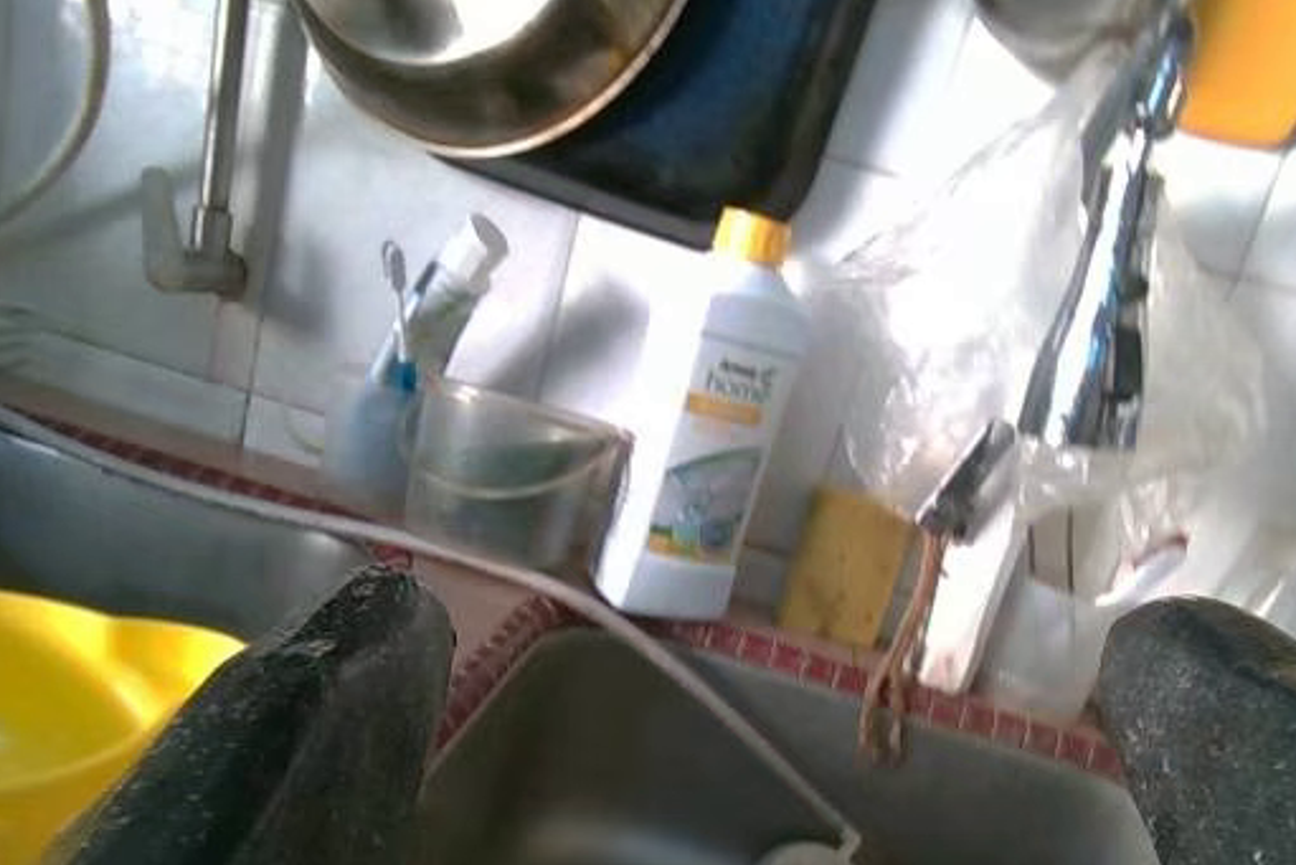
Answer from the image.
### Would a line sliding down from the top of the photo reach the white bottle at pixel (x=721, y=358) before the utensil at pixel (x=478, y=67)?
no

### In the camera's view, which way would the utensil at pixel (x=478, y=67) need to slide to line up with the white bottle at pixel (x=721, y=358): left or right?
right

### In image pixels, stepping by dx = x of the utensil at pixel (x=478, y=67) minus x of the white bottle at pixel (x=721, y=358) moves you which way, left or right?
left

